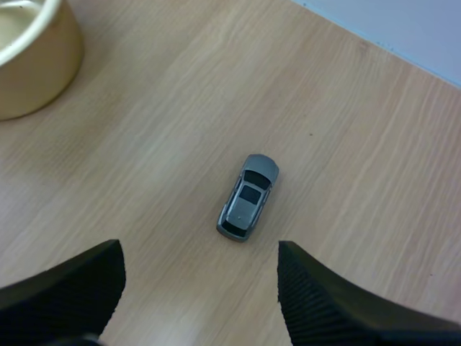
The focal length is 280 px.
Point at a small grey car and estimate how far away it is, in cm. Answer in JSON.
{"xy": [248, 197], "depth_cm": 19.5}
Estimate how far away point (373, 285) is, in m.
0.201
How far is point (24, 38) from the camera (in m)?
0.168
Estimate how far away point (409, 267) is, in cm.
20.5
